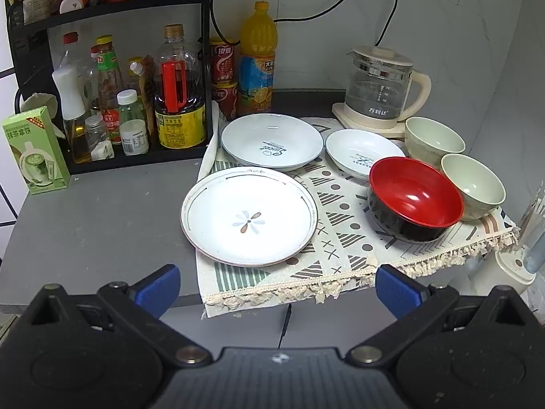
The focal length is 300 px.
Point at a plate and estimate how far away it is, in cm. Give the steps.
Pixel: (242, 216)
Opposite edges: (181, 212), (317, 220)
Size in the image = √((317 − 181)² + (220 − 212)²) = 136 px
Real size ≈ 19.3 cm
Distance = focal length × real size / size in the image = 300 × 19.3 / 136 = 42.6 cm
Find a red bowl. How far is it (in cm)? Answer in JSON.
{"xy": [410, 187], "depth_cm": 48.5}
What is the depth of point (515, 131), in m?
0.895
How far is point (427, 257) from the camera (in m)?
0.430
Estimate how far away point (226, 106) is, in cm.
64.8
